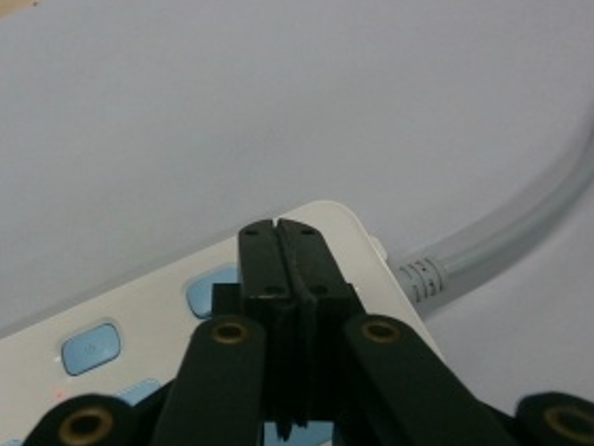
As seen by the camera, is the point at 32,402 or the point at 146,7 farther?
the point at 146,7

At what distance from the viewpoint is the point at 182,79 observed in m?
0.217

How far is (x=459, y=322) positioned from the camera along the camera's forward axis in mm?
166

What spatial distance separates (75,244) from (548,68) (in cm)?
21.6

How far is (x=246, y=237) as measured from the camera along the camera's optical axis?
10.6 centimetres

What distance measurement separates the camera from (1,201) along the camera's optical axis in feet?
0.624

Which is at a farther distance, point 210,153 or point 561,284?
point 210,153

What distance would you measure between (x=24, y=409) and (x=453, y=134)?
0.608 feet

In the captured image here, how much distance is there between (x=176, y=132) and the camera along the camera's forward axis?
20.3 cm

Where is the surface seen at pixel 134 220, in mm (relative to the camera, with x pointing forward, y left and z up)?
(184, 68, 1)

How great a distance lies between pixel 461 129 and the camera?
200 millimetres

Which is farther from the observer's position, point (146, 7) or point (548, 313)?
point (146, 7)

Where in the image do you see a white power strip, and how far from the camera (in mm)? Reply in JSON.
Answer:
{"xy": [140, 343], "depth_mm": 132}

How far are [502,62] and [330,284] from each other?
0.573 feet

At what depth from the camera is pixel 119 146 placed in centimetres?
20.1

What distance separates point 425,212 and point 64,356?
137 mm

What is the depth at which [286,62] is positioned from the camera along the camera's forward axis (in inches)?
8.63

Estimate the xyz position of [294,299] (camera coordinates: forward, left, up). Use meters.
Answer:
(0.082, 0.001, -0.013)
